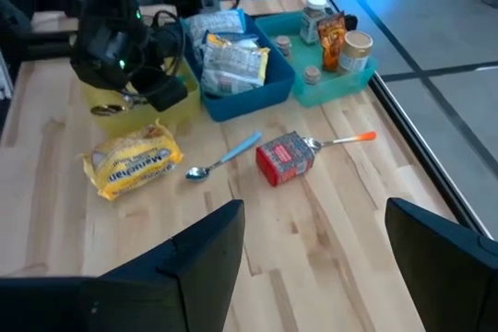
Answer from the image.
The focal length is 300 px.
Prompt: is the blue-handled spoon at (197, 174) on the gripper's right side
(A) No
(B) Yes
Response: (A)

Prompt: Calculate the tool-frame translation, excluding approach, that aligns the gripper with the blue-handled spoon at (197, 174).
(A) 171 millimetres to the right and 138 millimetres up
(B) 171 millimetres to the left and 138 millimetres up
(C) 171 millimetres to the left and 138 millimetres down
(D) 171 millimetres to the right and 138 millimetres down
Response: (C)

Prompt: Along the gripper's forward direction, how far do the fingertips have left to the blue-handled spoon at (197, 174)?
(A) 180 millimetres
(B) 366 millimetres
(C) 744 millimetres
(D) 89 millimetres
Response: (B)

